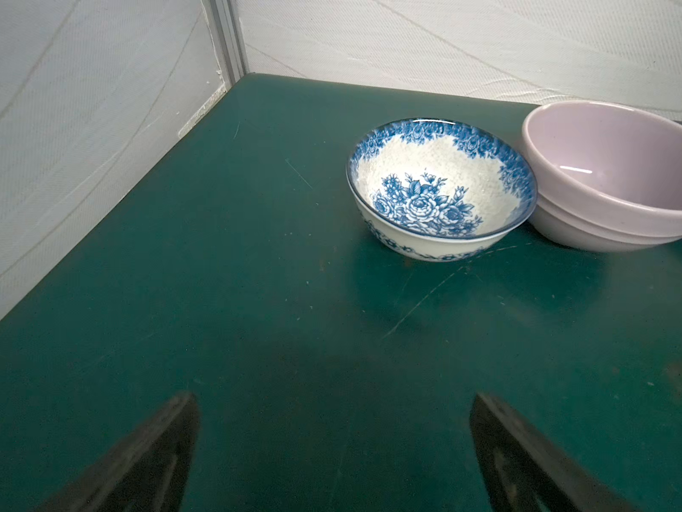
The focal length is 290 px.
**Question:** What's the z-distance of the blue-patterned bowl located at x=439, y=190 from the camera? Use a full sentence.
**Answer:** Relative to the camera, the blue-patterned bowl located at x=439, y=190 sits at a depth of 23.2 cm.

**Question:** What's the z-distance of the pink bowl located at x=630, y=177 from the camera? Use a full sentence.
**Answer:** Relative to the camera, the pink bowl located at x=630, y=177 sits at a depth of 21.3 cm.

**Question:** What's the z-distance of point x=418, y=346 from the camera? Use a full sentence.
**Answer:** Relative to the camera, point x=418, y=346 sits at a depth of 17.3 cm.

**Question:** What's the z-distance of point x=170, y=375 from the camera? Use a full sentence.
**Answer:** Relative to the camera, point x=170, y=375 sits at a depth of 16.6 cm.

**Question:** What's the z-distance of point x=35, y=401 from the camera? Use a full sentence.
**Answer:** Relative to the camera, point x=35, y=401 sits at a depth of 15.8 cm.

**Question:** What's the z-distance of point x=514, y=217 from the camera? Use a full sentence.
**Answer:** Relative to the camera, point x=514, y=217 sits at a depth of 17.1 cm.

